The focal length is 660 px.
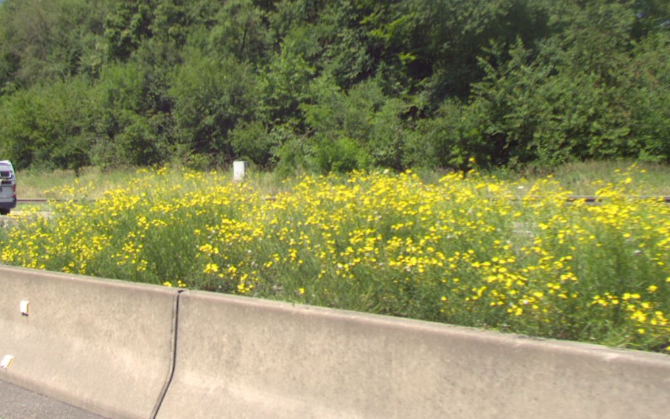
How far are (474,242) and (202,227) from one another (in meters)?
2.08

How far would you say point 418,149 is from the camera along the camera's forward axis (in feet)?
102

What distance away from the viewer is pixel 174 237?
472 centimetres

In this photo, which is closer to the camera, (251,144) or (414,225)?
(414,225)

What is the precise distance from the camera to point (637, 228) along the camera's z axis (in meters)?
3.24

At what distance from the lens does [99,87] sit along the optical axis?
153 ft

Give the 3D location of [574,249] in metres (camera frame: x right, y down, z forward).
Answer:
(1.09, 0.18, 3.33)

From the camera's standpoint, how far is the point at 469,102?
31.0 m

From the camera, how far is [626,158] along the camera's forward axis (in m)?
29.9

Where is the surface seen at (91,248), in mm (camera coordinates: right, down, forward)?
(-1895, 304, 4913)

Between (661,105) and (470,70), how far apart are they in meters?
8.51

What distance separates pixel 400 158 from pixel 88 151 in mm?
26560

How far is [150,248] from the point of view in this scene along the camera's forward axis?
4712mm

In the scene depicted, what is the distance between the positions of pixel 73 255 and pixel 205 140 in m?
38.8

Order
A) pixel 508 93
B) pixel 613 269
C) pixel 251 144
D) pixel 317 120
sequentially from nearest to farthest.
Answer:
pixel 613 269 < pixel 508 93 < pixel 317 120 < pixel 251 144

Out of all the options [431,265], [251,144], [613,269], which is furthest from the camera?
[251,144]

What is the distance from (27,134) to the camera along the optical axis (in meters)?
51.5

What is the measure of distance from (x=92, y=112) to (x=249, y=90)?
1690 centimetres

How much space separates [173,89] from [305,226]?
42499 mm

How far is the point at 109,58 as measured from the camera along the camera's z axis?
51.4 m

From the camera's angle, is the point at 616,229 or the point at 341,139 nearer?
the point at 616,229

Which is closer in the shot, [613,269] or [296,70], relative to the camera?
[613,269]

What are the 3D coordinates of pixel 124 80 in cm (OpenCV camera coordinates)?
(-1594, -953, 4777)
